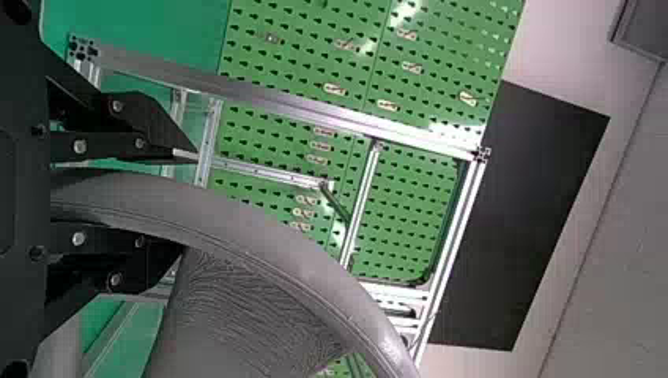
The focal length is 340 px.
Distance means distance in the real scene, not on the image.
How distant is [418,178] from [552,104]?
687 millimetres

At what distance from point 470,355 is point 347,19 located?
5.387 feet

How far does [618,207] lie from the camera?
1617 mm

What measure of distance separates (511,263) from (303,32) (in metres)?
1.349

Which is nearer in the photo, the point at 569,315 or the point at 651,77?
the point at 651,77

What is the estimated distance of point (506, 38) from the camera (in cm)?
125.6

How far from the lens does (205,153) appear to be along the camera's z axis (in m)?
1.103

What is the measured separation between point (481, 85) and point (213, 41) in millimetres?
953

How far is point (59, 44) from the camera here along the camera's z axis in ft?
0.952

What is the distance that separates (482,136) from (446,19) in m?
0.477

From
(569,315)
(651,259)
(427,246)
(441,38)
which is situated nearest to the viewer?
(441,38)

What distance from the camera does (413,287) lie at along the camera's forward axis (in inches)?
16.75

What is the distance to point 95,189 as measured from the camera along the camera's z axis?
0.100 metres

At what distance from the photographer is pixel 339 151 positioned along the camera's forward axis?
1227 millimetres

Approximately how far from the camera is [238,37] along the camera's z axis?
1084mm

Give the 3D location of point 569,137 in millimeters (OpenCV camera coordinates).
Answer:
(1036, -235, 1478)

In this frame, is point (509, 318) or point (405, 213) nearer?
point (405, 213)

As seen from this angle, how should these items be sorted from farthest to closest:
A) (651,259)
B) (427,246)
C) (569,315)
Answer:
(569,315) → (651,259) → (427,246)

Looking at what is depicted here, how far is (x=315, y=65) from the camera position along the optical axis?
1147 millimetres

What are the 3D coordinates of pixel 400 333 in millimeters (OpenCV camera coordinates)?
(86, 181, 432)

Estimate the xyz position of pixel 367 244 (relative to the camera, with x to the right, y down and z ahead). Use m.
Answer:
(0.136, 0.209, 1.326)

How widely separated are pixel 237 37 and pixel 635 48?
5.517ft

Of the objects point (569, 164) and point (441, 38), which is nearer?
point (441, 38)
